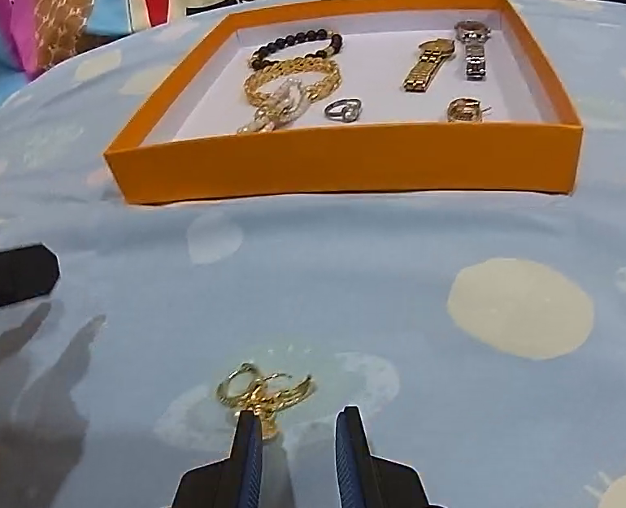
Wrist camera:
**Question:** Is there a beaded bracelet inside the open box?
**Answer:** Yes, a bracelet made of dark beads lies inside the open box.

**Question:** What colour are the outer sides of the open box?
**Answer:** The outer sides of the box are orange.

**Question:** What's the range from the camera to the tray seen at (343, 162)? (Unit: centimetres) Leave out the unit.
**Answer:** 20.2

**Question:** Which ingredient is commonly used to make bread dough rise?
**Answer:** Yeast.

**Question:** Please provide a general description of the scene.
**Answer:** An open, shallow box holding bracelets, watches and a ring rests on a light blue patterned cloth. In the foreground, gold-coloured jewellery lies on the cloth near the two jaws of a gripper. Part of a dark object and a shadow are visible at the left.

